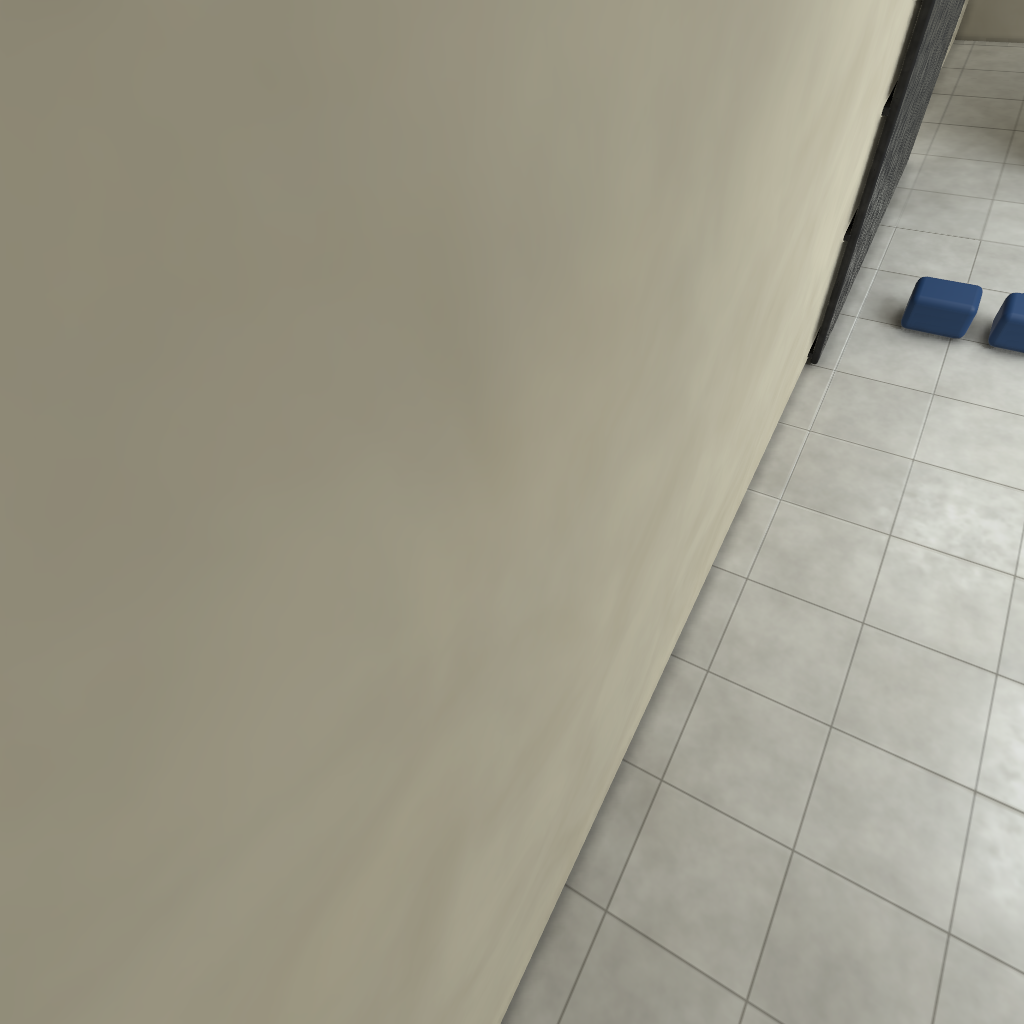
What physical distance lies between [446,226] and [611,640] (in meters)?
0.86

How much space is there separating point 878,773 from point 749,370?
1.18 m

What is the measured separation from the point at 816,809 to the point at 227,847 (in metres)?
1.77

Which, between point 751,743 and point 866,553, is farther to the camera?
point 866,553

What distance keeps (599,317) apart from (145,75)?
1.302 ft

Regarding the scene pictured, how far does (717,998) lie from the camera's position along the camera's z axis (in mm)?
1496

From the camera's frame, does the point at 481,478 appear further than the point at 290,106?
Yes

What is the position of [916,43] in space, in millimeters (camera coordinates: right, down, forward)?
(1092, -1265, 1718)

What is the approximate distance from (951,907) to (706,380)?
58.32 inches

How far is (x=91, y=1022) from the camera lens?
29.5 cm

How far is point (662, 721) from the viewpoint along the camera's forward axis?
1881mm

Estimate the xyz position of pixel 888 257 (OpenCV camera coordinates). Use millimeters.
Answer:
(1752, -1184, 2961)

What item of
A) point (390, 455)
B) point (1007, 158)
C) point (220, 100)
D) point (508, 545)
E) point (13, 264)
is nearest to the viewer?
point (13, 264)

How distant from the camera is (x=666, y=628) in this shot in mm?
1668

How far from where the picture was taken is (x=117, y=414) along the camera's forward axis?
0.21 metres

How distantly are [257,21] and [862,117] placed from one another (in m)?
1.81

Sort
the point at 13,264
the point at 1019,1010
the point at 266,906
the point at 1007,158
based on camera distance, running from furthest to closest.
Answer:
the point at 1007,158 → the point at 1019,1010 → the point at 266,906 → the point at 13,264

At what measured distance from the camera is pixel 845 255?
2233 millimetres

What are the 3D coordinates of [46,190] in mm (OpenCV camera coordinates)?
(-124, -85, 169)

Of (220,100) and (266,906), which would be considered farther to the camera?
(266,906)

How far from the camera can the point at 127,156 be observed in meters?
0.18

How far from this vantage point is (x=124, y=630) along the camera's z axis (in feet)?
0.78

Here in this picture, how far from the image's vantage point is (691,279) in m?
0.73
